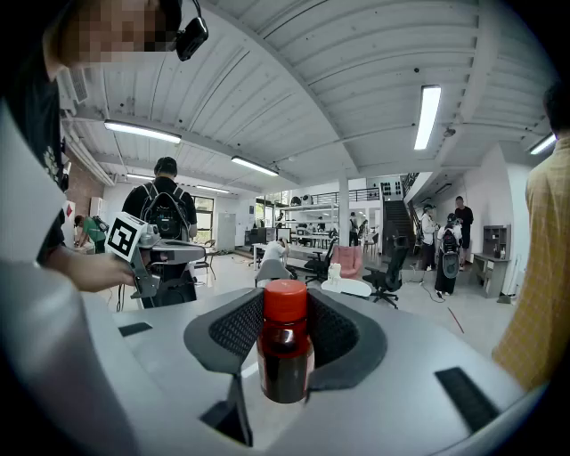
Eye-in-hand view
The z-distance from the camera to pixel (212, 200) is 224in.
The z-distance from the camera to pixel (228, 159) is 123in.
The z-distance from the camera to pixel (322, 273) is 121in.
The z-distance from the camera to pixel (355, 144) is 89in.
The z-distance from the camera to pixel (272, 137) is 90in.
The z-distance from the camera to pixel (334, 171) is 143in.
